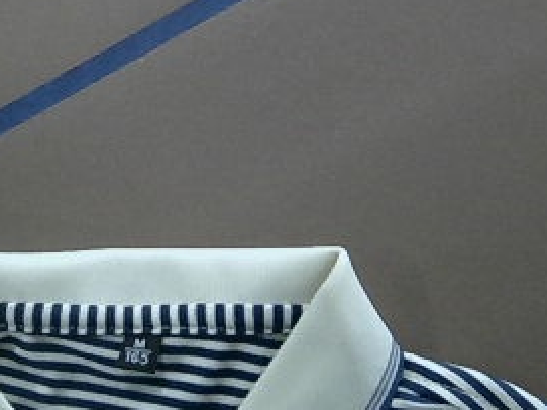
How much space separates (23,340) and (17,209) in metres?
0.055

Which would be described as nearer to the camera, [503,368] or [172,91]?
[503,368]

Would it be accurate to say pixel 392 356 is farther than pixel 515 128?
No

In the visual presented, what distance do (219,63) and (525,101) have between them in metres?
0.111

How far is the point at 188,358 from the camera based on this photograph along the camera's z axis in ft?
1.034

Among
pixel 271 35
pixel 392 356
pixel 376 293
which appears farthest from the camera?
pixel 271 35

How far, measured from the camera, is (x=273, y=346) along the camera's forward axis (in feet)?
1.031

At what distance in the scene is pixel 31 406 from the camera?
12.53 inches

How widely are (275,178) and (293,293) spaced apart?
0.162ft

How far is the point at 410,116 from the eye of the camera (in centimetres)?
34.6

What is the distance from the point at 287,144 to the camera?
347mm

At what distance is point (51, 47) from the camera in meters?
0.362

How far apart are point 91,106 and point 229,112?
5.4 centimetres

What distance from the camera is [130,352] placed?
316 mm

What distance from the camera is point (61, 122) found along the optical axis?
35.5 centimetres

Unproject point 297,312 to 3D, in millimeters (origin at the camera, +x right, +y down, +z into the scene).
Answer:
(8, 36, 314)

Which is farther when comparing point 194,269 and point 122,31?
point 122,31

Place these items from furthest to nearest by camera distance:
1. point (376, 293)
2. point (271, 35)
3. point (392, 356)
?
point (271, 35)
point (376, 293)
point (392, 356)

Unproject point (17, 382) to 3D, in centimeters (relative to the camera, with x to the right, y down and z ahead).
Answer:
(-9.0, 6.2, 32.0)

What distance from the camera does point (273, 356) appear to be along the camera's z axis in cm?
31.3

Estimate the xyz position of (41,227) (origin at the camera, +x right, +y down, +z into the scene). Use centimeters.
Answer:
(-8.8, 0.8, 34.7)

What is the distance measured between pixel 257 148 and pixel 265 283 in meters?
0.057

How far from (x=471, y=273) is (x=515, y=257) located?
1.6 centimetres
